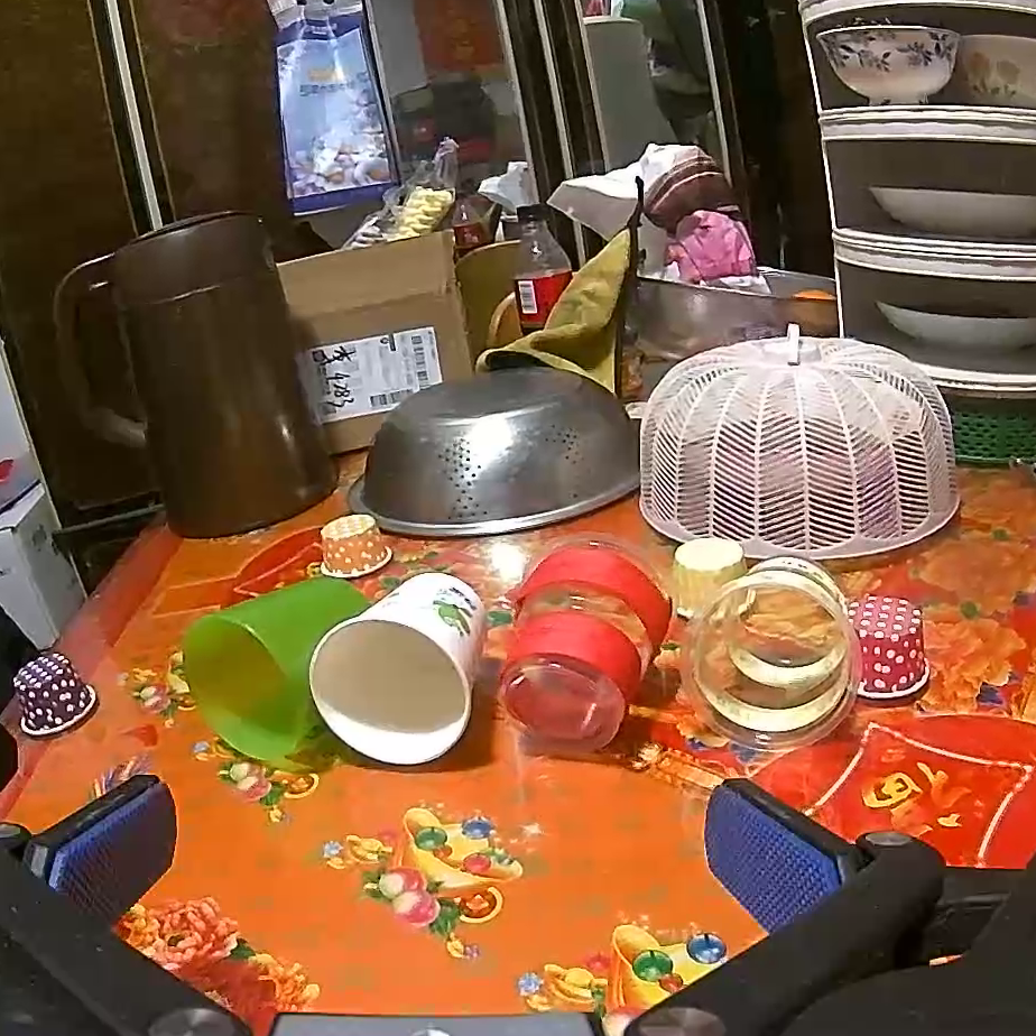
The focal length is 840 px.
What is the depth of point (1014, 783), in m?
0.270
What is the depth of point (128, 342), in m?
0.629
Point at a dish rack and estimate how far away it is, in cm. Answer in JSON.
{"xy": [916, 249], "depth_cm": 48.9}
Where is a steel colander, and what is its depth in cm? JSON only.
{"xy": [530, 446], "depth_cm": 58.7}
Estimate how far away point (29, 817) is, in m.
0.372
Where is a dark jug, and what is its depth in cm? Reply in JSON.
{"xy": [231, 436], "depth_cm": 64.6}
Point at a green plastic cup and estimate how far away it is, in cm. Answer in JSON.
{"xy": [250, 649], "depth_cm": 36.2}
